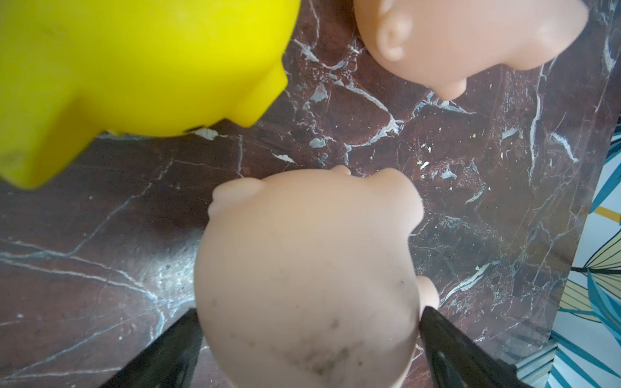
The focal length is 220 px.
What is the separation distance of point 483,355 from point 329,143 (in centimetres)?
13.4

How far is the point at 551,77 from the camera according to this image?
0.281 m

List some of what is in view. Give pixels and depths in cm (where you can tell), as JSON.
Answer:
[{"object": "pale pink piggy bank", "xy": [309, 268]}, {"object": "yellow piggy bank", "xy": [134, 67], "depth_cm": 4.8}, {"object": "peach-orange piggy bank", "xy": [471, 34], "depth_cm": 9.9}]

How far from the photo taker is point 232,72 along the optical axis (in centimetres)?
6.0

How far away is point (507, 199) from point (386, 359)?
0.326 metres

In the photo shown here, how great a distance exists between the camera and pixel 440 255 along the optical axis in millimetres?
251

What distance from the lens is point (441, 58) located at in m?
0.113

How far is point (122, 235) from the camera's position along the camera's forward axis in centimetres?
12.2

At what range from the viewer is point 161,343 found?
0.240 feet

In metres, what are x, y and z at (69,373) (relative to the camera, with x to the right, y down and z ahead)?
(-0.136, 0.096, 0.123)

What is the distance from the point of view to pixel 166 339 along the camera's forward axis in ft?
0.247

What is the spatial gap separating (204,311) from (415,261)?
21.7 cm

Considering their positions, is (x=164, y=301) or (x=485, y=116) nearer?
(x=164, y=301)

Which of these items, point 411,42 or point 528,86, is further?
point 528,86

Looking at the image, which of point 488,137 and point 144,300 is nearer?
point 144,300

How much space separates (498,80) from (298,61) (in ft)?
0.770

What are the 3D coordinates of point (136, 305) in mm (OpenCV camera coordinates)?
(-105, 63, 131)

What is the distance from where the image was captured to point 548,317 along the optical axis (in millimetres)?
444
